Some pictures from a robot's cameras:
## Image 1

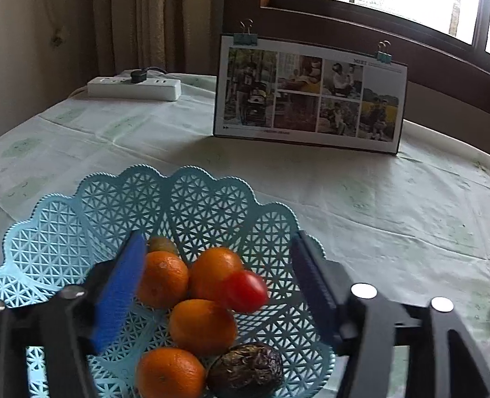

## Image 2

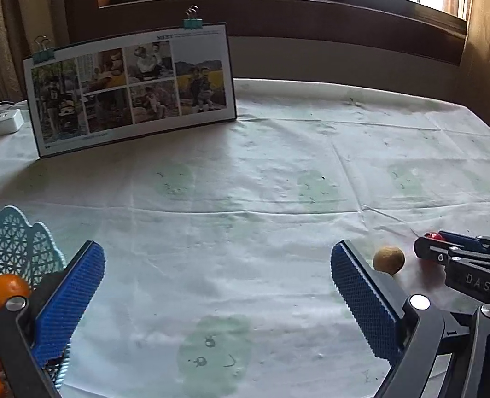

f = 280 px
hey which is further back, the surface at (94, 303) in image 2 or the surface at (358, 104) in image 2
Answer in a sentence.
Ranking the surface at (94, 303) in image 2 and the surface at (358, 104) in image 2 by depth, the farther comes out as the surface at (358, 104) in image 2.
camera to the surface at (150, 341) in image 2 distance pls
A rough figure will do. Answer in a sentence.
Looking through the camera, the surface at (150, 341) in image 2 is about 170 millimeters away.
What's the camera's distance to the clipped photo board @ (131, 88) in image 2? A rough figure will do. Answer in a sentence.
The camera is separated from the clipped photo board @ (131, 88) in image 2 by 335 millimeters.
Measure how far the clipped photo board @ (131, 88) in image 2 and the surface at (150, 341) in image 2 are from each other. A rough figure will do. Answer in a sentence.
In the real scene, the clipped photo board @ (131, 88) in image 2 and the surface at (150, 341) in image 2 are separated by 309 millimeters, point to point.
